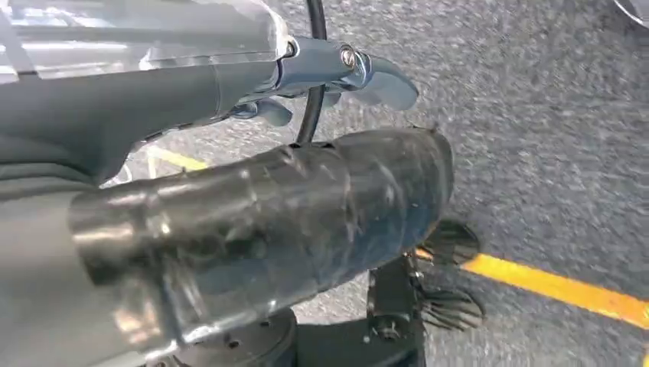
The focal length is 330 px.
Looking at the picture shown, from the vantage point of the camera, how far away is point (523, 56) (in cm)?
54.1

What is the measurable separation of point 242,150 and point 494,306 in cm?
79.6

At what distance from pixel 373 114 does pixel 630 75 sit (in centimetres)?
42.8

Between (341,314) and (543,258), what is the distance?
0.576m

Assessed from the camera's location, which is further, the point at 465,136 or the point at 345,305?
the point at 345,305

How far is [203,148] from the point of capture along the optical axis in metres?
1.151

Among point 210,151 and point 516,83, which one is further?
point 210,151

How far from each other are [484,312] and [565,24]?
21.99 inches

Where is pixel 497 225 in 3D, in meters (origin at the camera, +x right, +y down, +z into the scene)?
(0.327, 0.080, 0.637)

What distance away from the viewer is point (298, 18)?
78.0cm

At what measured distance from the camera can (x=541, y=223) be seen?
1.935 ft

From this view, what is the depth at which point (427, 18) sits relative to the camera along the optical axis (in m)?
0.613

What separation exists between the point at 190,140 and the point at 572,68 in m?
1.122

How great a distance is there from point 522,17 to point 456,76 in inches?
5.19

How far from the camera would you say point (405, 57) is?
25.87 inches

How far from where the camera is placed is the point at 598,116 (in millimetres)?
505

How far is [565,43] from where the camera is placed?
505 millimetres

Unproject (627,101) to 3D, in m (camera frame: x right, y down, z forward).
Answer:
(0.440, -0.125, 0.481)

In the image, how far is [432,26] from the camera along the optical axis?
0.612 meters

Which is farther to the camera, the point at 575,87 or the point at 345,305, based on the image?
the point at 345,305

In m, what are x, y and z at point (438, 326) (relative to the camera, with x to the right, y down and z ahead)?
(0.254, 0.335, 0.769)
